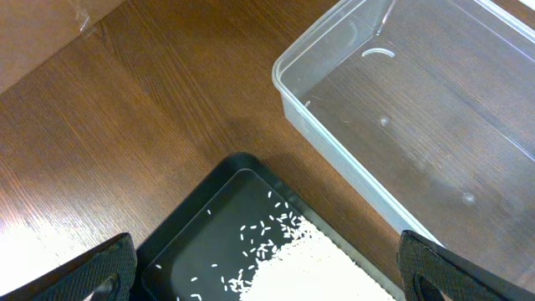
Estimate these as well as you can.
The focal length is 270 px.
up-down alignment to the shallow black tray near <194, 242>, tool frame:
14.2 cm down.
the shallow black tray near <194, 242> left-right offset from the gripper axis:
7.9 cm to the left.
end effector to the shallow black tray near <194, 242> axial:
14.5 cm.
